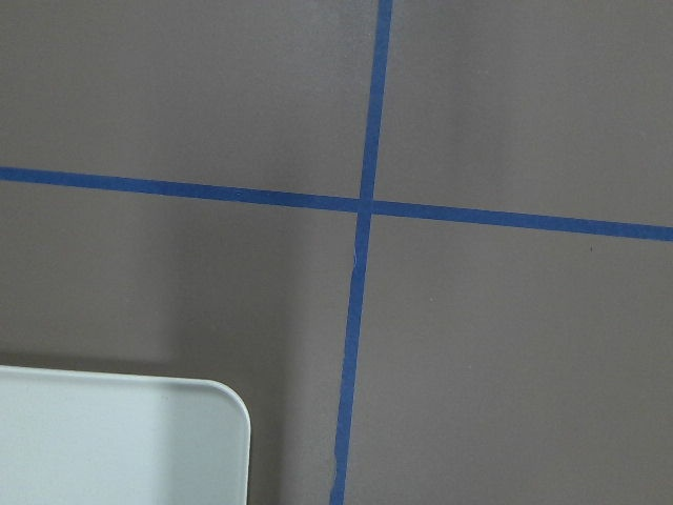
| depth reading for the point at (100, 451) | 13.9 in. |
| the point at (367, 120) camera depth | 13.9 in. |
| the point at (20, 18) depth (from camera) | 14.0 in. |
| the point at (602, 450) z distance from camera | 13.8 in. |
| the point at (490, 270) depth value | 13.8 in. |
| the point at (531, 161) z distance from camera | 13.8 in. |
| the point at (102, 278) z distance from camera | 14.0 in. |
